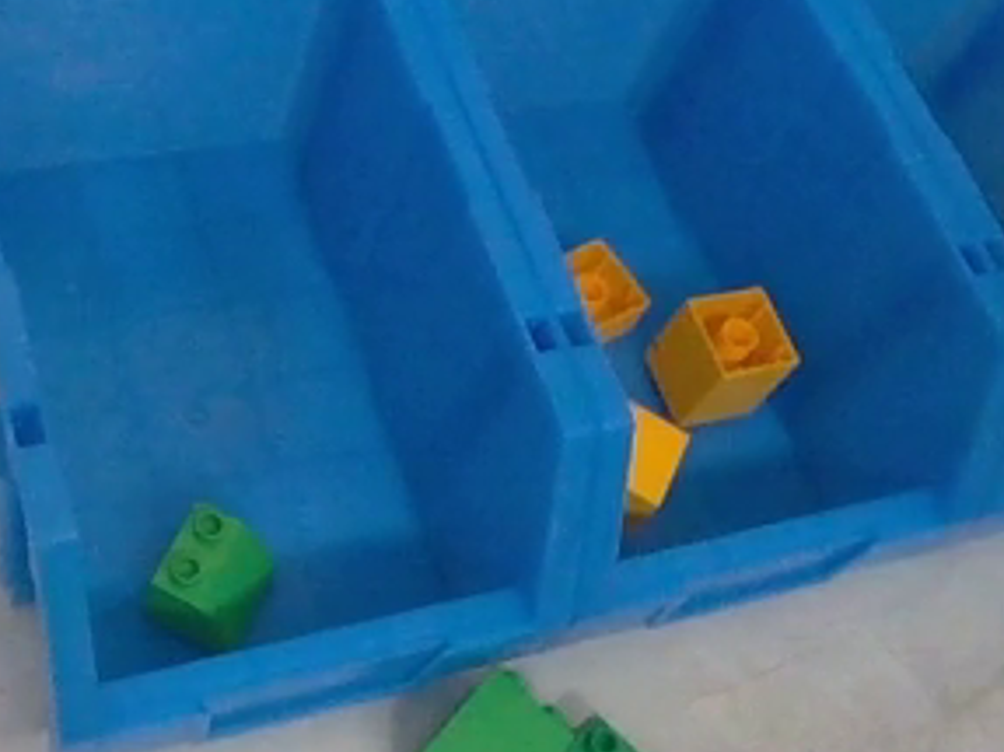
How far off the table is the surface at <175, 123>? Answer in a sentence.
It's 0.025 m up.

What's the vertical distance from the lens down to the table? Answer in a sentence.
The camera is at 0.415 m.

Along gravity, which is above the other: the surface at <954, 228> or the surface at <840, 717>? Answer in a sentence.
It's the surface at <954, 228>.

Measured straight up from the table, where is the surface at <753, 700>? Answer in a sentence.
It's 0.000 m up.

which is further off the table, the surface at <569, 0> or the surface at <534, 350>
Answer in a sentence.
It's the surface at <534, 350>.

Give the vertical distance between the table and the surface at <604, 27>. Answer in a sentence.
It's 0.054 m up.

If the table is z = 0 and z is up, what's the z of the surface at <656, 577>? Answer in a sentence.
Its height is 0.055 m.

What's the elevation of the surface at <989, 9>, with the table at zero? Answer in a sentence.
Its height is 0.056 m.

